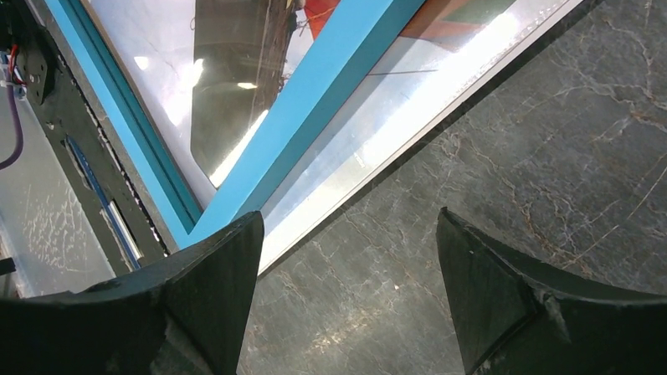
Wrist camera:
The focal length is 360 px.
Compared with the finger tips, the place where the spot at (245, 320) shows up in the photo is lower.
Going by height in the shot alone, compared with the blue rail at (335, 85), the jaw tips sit lower.
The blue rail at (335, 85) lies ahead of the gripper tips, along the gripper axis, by 5.3 centimetres.
